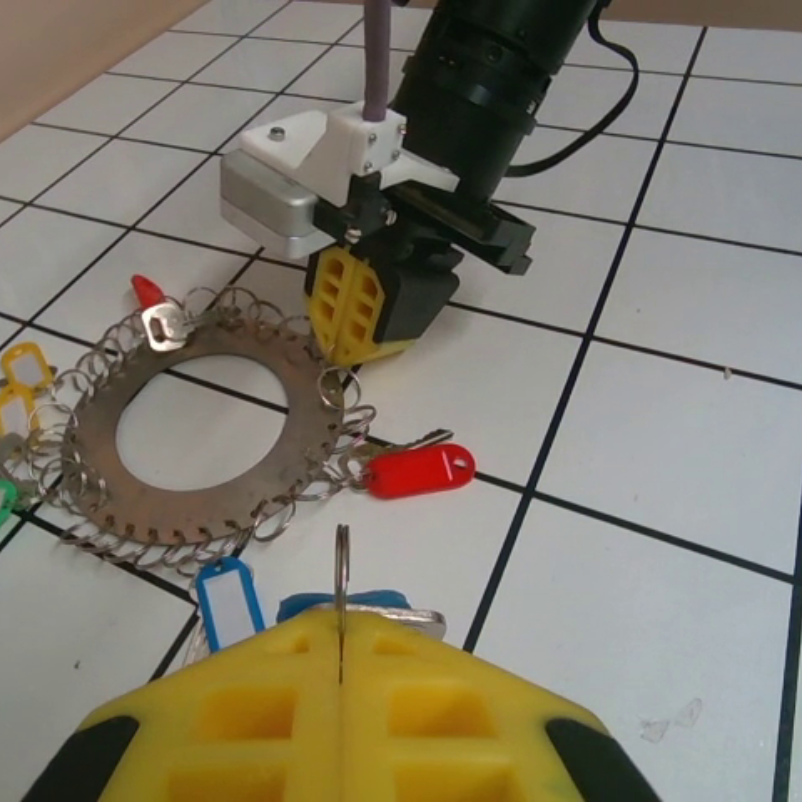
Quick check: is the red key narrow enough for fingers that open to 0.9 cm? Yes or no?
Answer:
no
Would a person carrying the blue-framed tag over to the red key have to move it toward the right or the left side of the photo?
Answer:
right
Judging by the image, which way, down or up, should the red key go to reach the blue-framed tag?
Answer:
down
